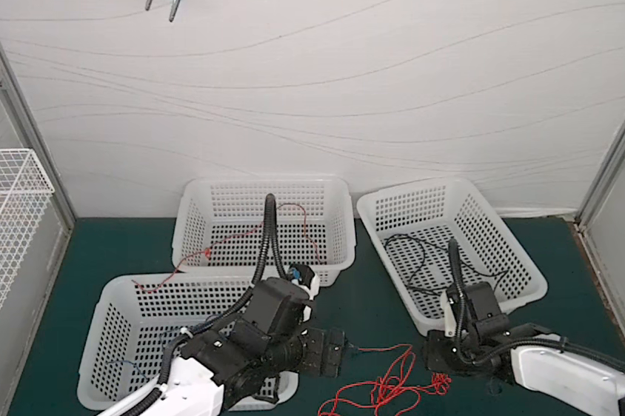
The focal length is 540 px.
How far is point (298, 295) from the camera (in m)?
0.655
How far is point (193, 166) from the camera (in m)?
1.193
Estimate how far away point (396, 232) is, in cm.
120.4
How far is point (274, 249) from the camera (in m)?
0.729
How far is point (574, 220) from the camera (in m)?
1.277
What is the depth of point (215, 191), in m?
1.196
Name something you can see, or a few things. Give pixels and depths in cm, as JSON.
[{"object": "white basket", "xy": [410, 227], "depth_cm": 121.3}]
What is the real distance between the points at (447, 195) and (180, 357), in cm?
80.6
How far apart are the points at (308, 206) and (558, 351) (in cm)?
70.3
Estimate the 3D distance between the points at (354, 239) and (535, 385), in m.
0.498
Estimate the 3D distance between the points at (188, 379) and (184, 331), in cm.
9.3
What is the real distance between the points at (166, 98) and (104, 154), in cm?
20.1
